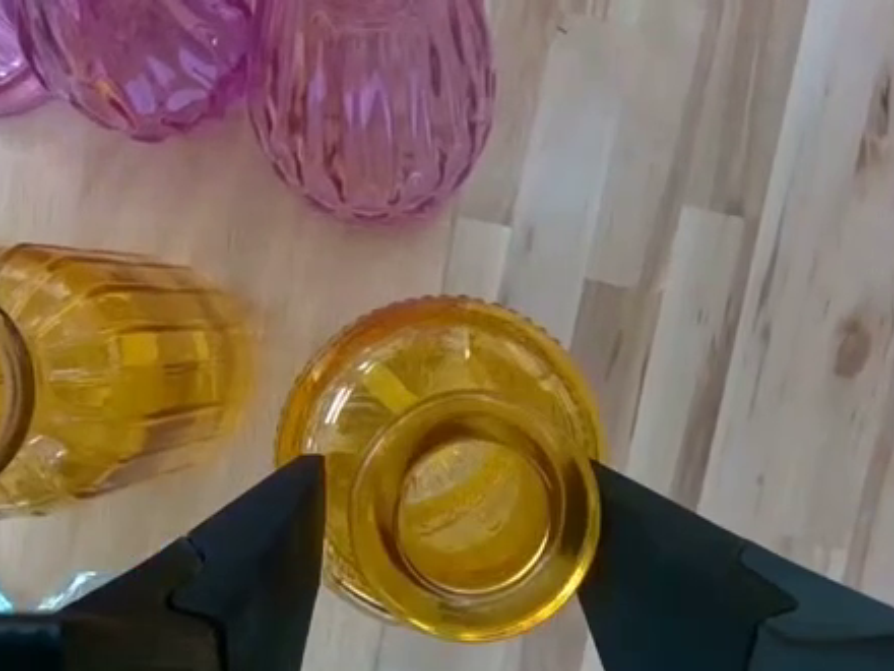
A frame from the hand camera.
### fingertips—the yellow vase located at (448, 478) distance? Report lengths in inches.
0.5 in

